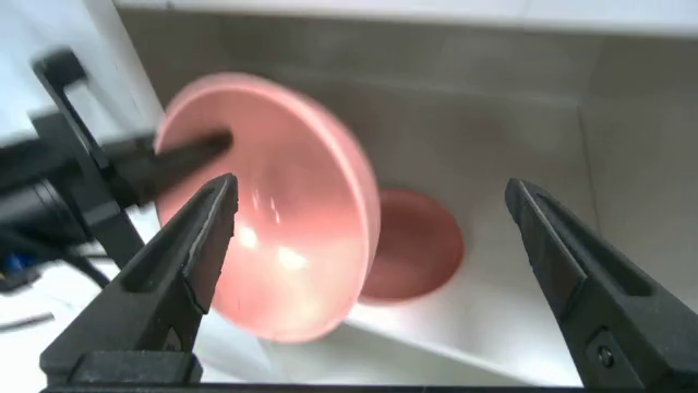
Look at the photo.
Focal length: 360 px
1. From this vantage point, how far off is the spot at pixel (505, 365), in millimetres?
Roughly 332 mm from the viewpoint.
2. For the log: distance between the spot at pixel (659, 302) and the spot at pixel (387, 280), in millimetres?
~328 mm
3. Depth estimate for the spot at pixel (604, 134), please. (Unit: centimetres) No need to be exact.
Roughly 50 cm.
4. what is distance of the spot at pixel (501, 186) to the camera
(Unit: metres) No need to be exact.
About 0.52 m from the camera.
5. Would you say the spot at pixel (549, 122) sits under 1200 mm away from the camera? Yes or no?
Yes
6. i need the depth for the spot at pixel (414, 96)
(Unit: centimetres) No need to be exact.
I'd say 70 cm.
